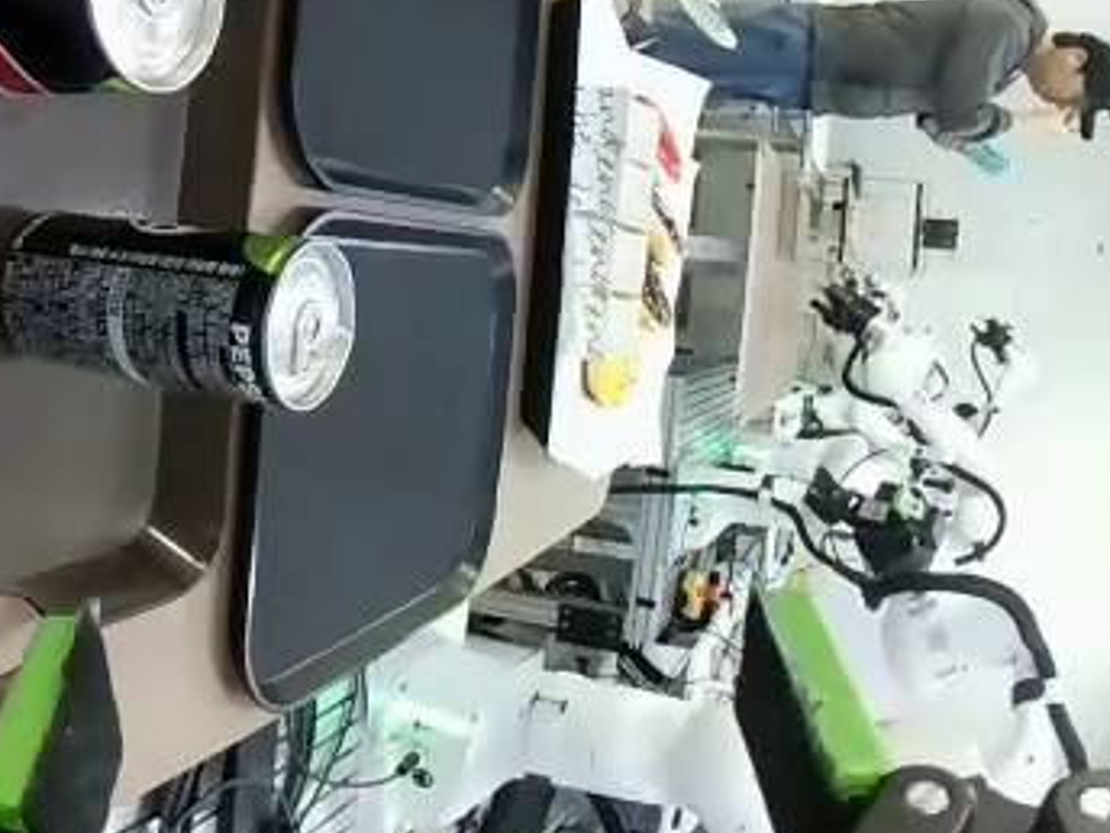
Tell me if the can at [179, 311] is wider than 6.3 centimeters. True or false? false
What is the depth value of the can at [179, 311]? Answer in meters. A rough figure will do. Close to 0.34 meters.
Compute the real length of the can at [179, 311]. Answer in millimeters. Roughly 118 millimeters at its longest.
